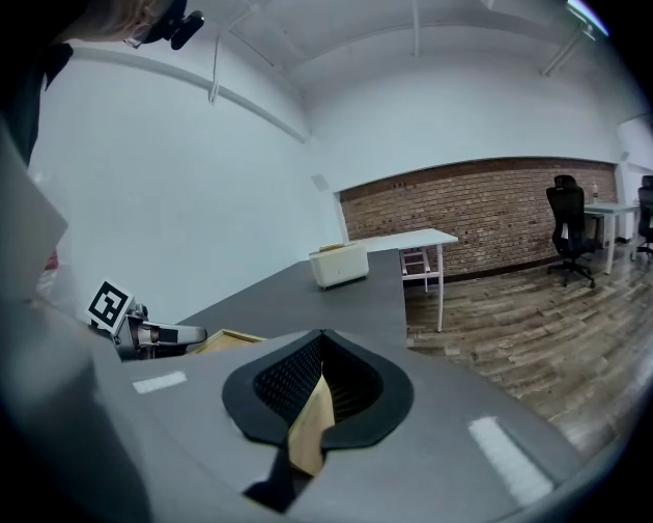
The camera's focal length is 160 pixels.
**Question:** Depth to the spot at (214, 149), please.
A) 1.23 meters
B) 0.66 meters
**Answer:** B

**Question:** In this picture, how far from the camera is the spot at (389, 202)?
A) 1.74 meters
B) 3.57 meters
**Answer:** A

**Question:** Tell me if the spot at (348, 165) is farther away than the spot at (460, 332).
A) Yes
B) No
**Answer:** A

**Question:** I'm trying to tell which is farther from the camera, the spot at (376, 290) or the spot at (300, 232).
A) the spot at (376, 290)
B) the spot at (300, 232)
**Answer:** B

**Question:** How far does the camera sit from the spot at (380, 116)?
A) 0.55 meters
B) 2.14 meters
C) 1.36 meters
D) 0.86 meters
**Answer:** C

